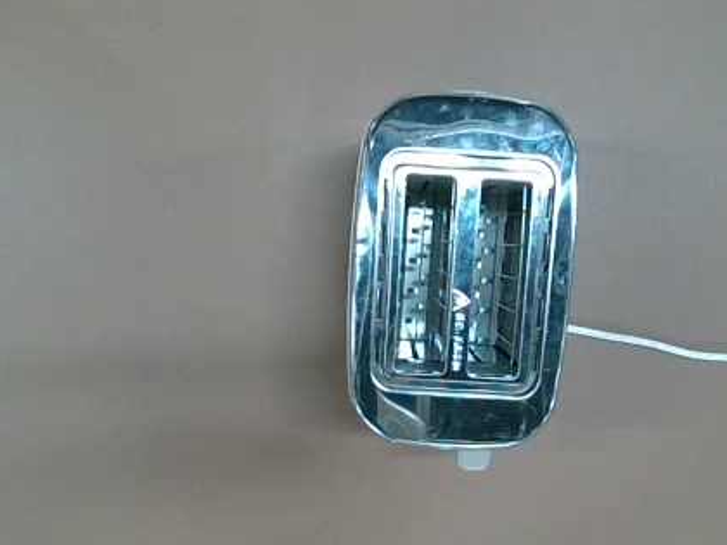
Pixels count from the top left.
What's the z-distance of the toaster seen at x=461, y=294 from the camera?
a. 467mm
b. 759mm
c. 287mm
a
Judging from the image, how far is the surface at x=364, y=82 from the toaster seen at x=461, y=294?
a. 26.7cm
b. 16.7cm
a
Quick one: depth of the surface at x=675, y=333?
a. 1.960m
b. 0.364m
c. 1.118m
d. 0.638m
d
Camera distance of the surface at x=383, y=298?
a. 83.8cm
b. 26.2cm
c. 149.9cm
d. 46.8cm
d
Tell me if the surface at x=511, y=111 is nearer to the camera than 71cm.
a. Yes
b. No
a
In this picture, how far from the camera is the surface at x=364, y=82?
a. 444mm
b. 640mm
b
